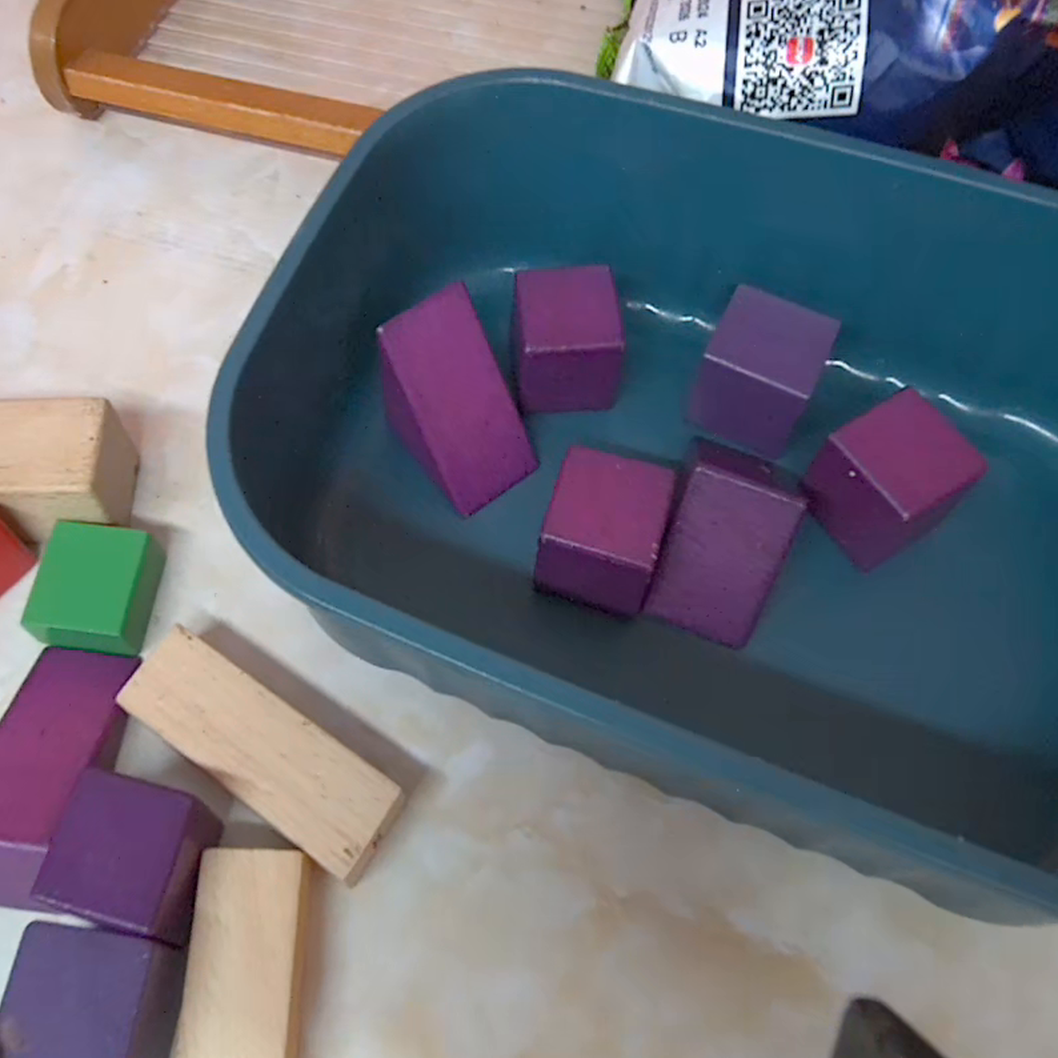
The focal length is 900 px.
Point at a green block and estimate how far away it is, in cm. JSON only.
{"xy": [96, 584], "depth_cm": 24.7}
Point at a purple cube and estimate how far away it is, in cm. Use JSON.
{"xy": [896, 467], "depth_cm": 23.2}
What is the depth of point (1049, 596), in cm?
24.4
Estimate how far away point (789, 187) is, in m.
0.247
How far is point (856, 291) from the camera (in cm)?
25.9
